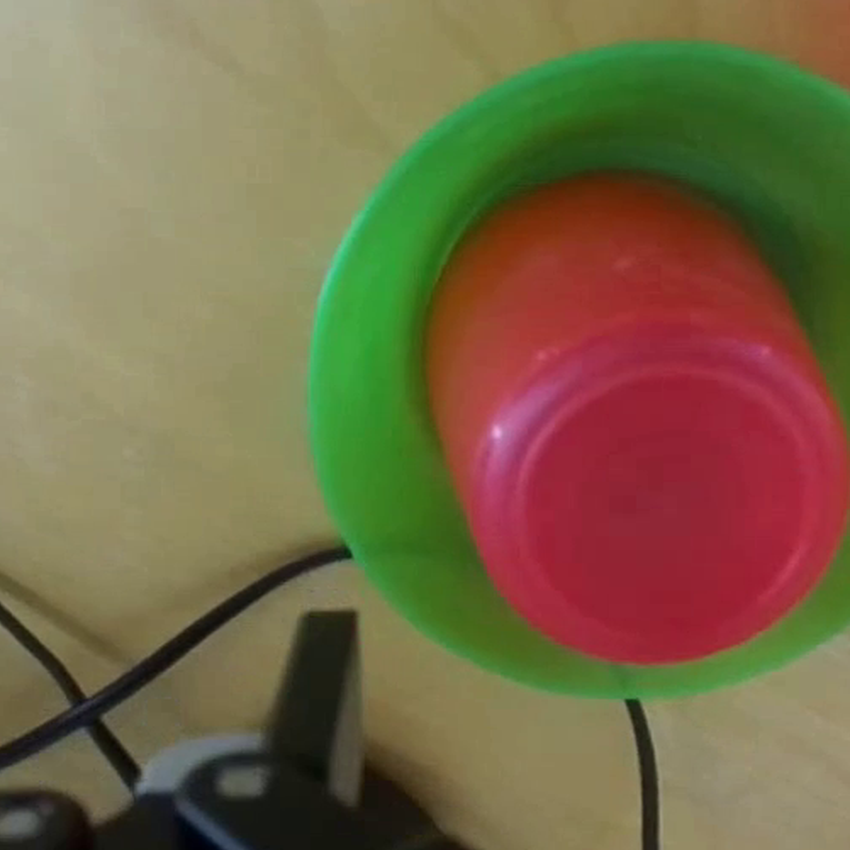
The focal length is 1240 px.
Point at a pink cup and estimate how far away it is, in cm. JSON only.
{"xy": [643, 440], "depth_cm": 17.8}
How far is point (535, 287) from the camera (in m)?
0.20
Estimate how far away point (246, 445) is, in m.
0.27
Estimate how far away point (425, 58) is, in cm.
23.7
